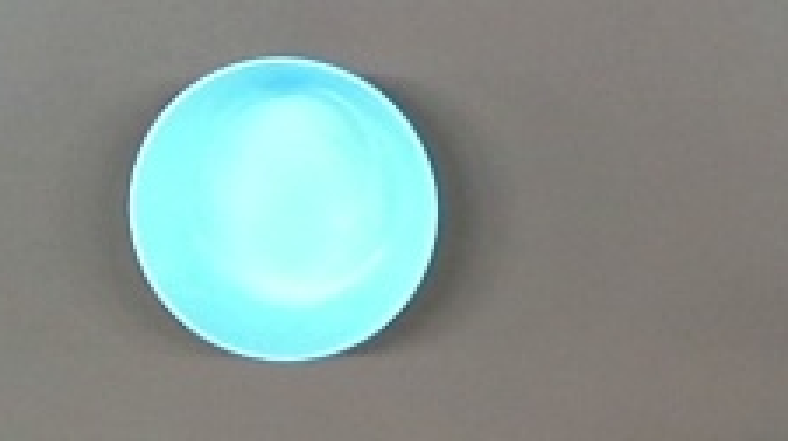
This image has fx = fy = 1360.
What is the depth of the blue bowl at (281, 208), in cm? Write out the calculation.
Actual size ≈ 12.3 cm
Edge pixels: (127, 210), (439, 210)
Size in the image = 439 - 127 = 312 px
Depth = focal length * actual size / size in the image = 1360 * 12.3 / 312 = 53.6 cm
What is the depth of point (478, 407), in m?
0.58
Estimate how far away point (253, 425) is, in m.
0.58
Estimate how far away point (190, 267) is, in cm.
55.3
